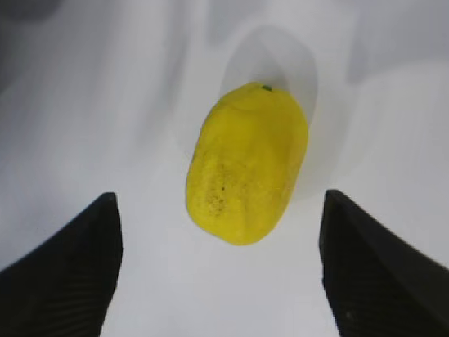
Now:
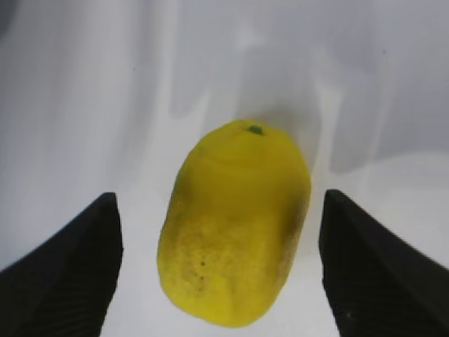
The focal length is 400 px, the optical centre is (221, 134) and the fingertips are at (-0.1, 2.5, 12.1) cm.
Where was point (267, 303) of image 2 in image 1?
[272, 222]
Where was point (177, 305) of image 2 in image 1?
[200, 225]
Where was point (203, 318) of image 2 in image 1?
[220, 237]
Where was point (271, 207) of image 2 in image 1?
[277, 144]
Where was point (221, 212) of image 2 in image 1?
[239, 147]
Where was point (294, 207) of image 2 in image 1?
[296, 146]
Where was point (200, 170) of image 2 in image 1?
[223, 116]
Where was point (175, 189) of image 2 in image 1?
[202, 133]
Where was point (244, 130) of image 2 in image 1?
[257, 88]
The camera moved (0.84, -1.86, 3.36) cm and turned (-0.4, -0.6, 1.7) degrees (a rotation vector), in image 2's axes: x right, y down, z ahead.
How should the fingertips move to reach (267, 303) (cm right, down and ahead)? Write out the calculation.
In image 1: (272, 222)
Lens distortion: small
Without the rotation = (272, 222) rotated by (0.4, 0.6, -1.7) degrees = (279, 218)
Parallax in y = 218 − 303 = -85 px
Pixels from centre = 218 − 134 = 84 px
Depth = (focal length × move down − pixels from centre × move ahead) / parallax = (400 × (-1.86) − 84 × 3.36) / (-85) = (-744 − 282.24) / (-85) = -1026.24 / (-85) = 12.1 cm
Right of the camera = (x − centre x) × depth / focal length = (267 − 221) × 12.1 / 400 = 1.4 cm
Down from the camera = (y − centre y) × depth / focal length = (303 − 134) × 12.1 / 400 = 5.1 cm
Offset = (right, down, depth) − fingertips = (1.4, 5.1, 12.1) − (-0.1, 2.5, 12.1) = (1.5, 2.6, 0.0) cm
Between the fingers? no
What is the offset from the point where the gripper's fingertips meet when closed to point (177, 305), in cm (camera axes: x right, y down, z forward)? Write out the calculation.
In image 1: (200, 225)
Lens distortion: small
Without the rotation = (200, 225) rotated by (0.4, 0.6, -1.7) degrees = (207, 223)
Parallax in y = 223 − 305 = -82 px
Pixels from centre = 223 − 134 = 89 px
Depth = (focal length × move down − pixels from centre × move ahead) / parallax = (400 × (-1.86) − 89 × 3.36) / (-82) = (-744 − 299.04) / (-82) = -1043.04 / (-82) = 12.7 cm
Right of the camera = (x − centre x) × depth / focal length = (177 − 221) × 12.7 / 400 = -1.4 cm
Down from the camera = (y − centre y) × depth / focal length = (305 − 134) × 12.7 / 400 = 5.4 cm
Offset = (right, down, depth) − fingertips = (-1.4, 5.4, 12.7) − (-0.1, 2.5, 12.1) = (-1.3, 2.9, 0.6) cm
Between the fingers? no
